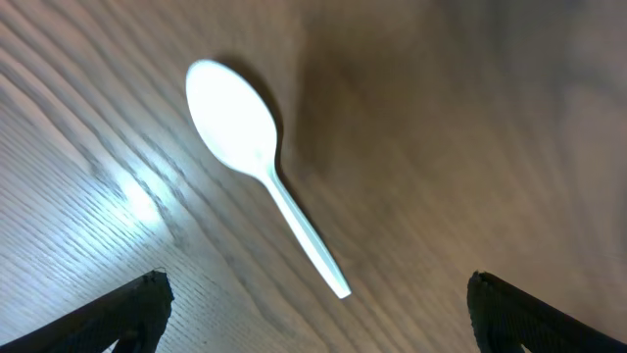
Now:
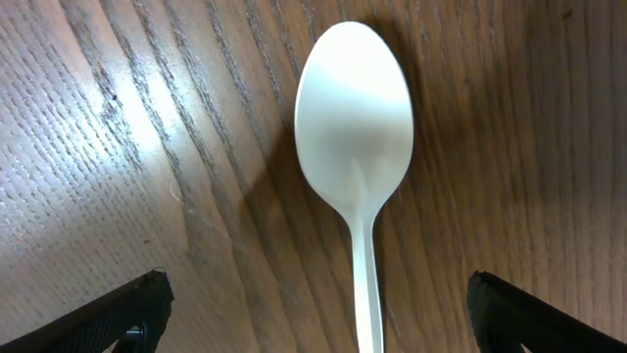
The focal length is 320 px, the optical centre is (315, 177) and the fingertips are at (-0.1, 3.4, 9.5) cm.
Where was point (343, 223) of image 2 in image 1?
[259, 182]
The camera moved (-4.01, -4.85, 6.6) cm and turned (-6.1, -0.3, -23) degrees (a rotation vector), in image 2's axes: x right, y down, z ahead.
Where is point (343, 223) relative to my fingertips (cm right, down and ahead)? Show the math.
In image 1: (259, 182)
Lens distortion: small
Corrected for the turn = (259, 182) rotated by (6.1, 0.3, 23) degrees = (270, 127)
Shift in y = 127 - 223 = -96 px
Pixels from centre = 127 - 177 = -50 px
Depth = (focal length * move down - pixels from centre * move ahead) / shift = (320 * (-4.85) - (-50) * 6.6) / (-96) = (-1552 - (-330)) / (-96) = -1222 / (-96) = 12.7 cm
Right of the camera = (x - centre x) * depth / focal length = (343 - 315) * 12.7 / 320 = 1.1 cm
Down from the camera = (y - centre y) * depth / focal length = (223 - 177) * 12.7 / 320 = 1.8 cm
From the fingertips = (right, down, depth) - fingertips = (1.1, 1.8, 12.7) - (-0.1, 3.4, 9.5) = (1.2, -1.6, 3.2) cm
If I closed now, would that point be between the fingertips? no
